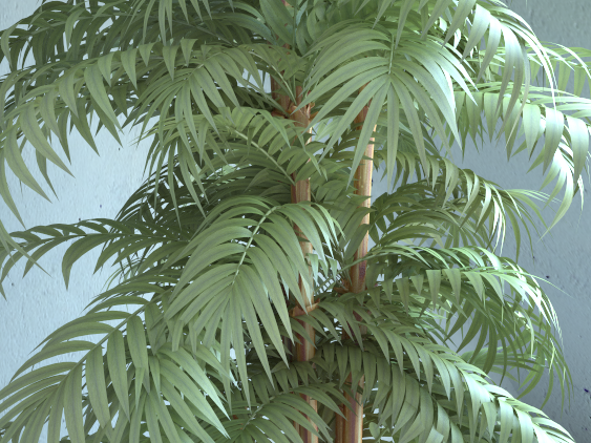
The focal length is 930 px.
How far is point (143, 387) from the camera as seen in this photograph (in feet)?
3.02

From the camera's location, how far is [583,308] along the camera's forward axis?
8.35ft

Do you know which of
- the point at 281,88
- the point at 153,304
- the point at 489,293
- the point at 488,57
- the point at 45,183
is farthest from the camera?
the point at 45,183

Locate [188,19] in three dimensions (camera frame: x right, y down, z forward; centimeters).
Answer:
(-14, -26, 117)

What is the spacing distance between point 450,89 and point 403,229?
0.42 metres

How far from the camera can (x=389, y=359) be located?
3.90ft

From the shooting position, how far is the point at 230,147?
1.08 meters

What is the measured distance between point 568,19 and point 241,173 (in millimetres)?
1023

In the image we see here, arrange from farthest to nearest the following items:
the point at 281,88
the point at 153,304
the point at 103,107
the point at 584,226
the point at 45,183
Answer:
the point at 584,226
the point at 45,183
the point at 281,88
the point at 153,304
the point at 103,107

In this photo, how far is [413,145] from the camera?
1.52 meters

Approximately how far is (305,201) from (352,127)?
17 cm

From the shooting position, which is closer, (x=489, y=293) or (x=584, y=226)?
(x=489, y=293)

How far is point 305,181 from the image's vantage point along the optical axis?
1.18 m

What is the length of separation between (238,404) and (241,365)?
0.60ft

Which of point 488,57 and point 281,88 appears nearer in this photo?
point 488,57

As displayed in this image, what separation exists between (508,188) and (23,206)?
120cm

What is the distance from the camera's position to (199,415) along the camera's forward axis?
3.11 ft

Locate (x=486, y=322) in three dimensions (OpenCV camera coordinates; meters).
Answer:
(0.27, 0.14, 1.31)

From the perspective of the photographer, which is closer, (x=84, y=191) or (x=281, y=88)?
(x=281, y=88)

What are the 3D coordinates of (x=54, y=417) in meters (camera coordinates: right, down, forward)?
(-0.23, 0.18, 0.88)

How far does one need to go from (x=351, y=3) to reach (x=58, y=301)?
53.4 inches

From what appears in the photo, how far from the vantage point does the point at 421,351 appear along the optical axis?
1127 mm

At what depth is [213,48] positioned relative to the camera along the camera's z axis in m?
1.06
